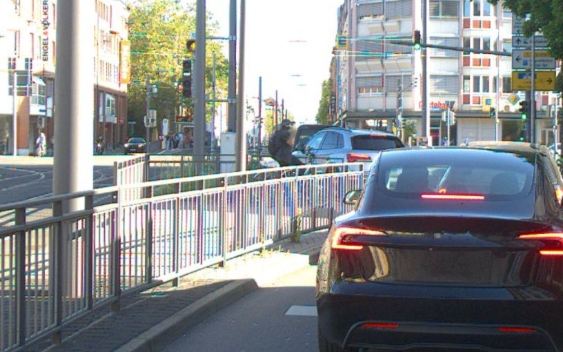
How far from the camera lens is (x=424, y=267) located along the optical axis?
6827 mm

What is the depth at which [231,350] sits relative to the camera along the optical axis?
26.7 ft

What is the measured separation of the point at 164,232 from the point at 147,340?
230 cm

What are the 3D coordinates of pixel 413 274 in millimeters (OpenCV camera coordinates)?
(821, 581, 6882)

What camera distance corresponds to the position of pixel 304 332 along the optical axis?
887cm

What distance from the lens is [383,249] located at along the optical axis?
685 centimetres

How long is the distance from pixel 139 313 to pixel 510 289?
10.9 feet

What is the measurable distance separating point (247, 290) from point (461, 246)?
14.0 feet

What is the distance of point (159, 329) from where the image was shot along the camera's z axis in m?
8.31

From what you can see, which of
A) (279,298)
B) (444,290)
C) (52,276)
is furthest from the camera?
(279,298)

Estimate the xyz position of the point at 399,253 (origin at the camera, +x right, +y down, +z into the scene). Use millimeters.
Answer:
(731, 459, 6872)

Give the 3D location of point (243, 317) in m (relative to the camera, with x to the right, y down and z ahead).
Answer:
(-0.31, 1.13, 9.49)

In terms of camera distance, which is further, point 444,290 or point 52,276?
point 52,276

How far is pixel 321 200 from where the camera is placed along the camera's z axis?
15.3 metres

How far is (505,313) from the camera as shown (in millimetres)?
6738

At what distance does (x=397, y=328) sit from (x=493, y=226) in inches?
33.1

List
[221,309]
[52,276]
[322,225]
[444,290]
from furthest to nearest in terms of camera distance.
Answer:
[322,225] → [221,309] → [52,276] → [444,290]

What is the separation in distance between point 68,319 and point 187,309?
168 cm

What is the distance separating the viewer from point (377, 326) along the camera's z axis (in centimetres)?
689

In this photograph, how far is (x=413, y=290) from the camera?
22.5 ft

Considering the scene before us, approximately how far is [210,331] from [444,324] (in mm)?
2554

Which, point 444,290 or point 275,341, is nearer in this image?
point 444,290

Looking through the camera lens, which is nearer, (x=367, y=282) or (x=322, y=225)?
(x=367, y=282)
